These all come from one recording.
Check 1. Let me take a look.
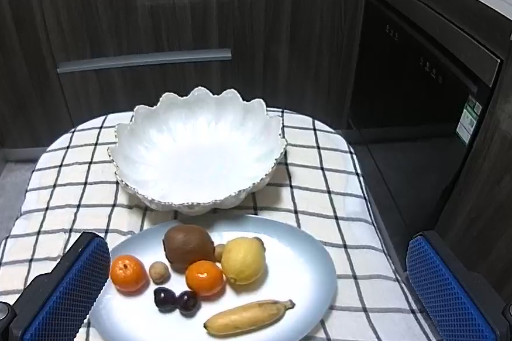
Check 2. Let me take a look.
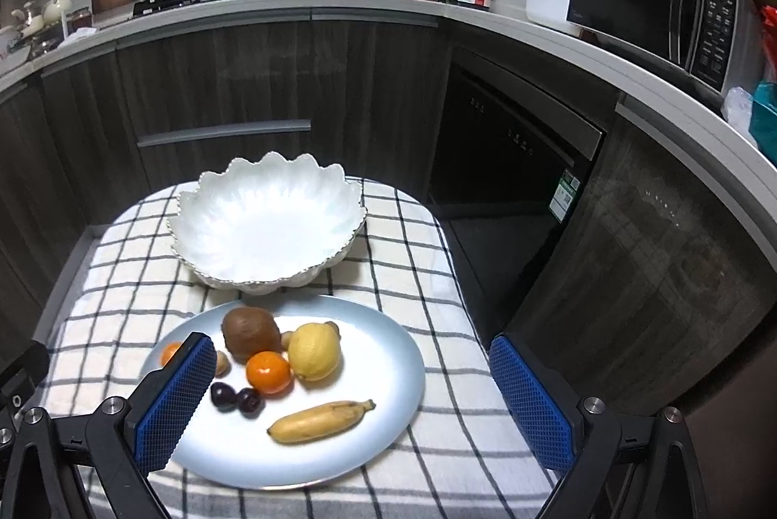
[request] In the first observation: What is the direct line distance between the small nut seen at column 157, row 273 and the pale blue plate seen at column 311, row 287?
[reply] 19.3 centimetres
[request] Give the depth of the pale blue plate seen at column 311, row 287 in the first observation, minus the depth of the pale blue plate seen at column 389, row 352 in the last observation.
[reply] 6.3 centimetres
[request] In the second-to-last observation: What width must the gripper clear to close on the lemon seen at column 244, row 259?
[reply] 5.3 centimetres
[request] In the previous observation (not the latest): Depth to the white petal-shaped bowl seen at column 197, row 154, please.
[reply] 63.0 centimetres
